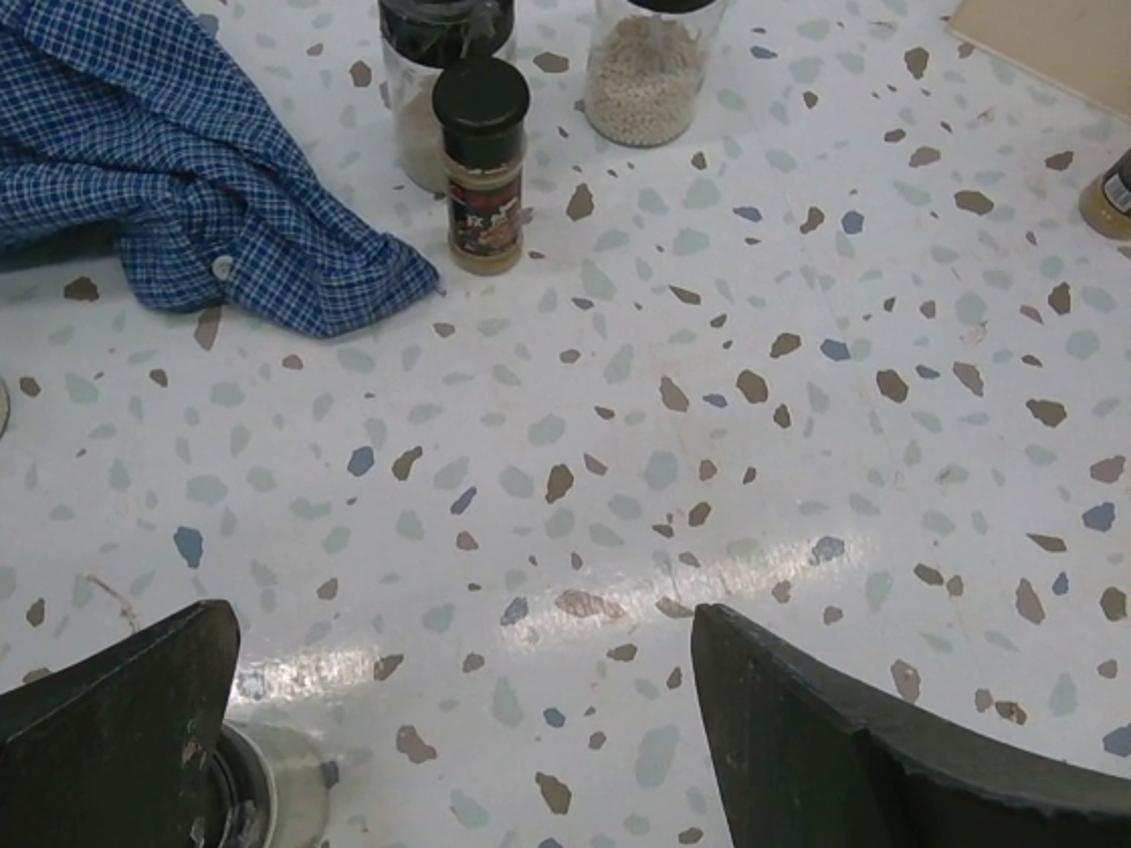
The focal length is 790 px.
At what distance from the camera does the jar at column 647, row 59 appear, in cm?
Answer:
Approximately 39.0 cm.
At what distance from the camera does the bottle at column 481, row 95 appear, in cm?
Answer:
Approximately 32.2 cm.
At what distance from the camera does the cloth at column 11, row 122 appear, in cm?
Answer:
Approximately 37.8 cm.
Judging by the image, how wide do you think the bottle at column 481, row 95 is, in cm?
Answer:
Approximately 3.4 cm.
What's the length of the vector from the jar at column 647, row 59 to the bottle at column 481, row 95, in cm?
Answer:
Approximately 11.8 cm.
